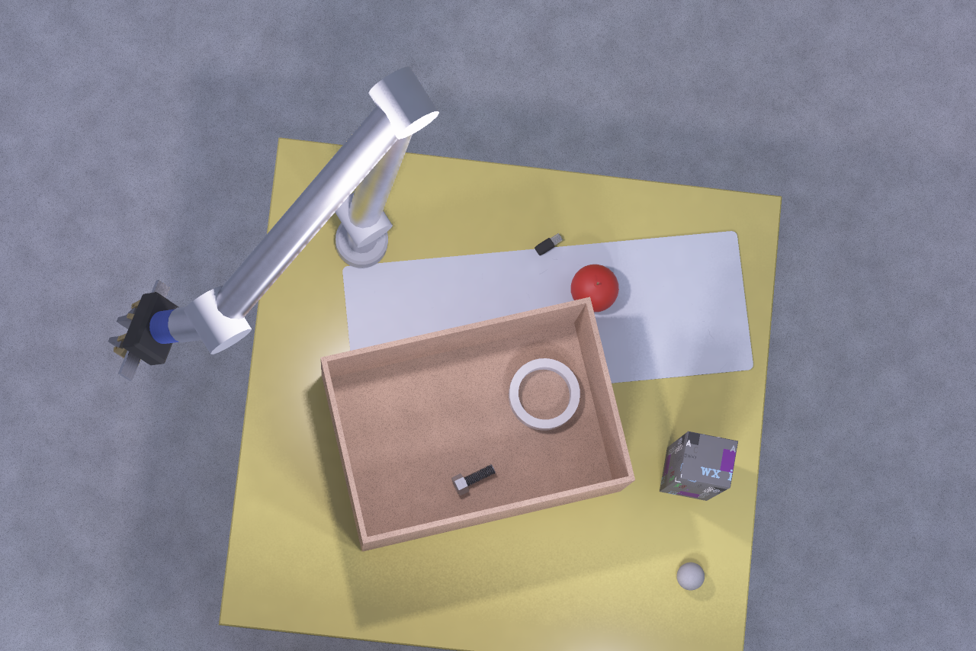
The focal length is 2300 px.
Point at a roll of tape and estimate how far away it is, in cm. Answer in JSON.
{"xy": [563, 374], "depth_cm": 330.0}
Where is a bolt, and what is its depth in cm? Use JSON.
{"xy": [471, 479], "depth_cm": 327.5}
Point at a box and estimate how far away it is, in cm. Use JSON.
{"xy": [698, 466], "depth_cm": 311.3}
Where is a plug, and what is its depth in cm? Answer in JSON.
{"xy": [547, 244], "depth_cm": 334.4}
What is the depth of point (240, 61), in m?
4.332
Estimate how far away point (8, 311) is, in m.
4.227
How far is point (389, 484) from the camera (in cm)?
328.3
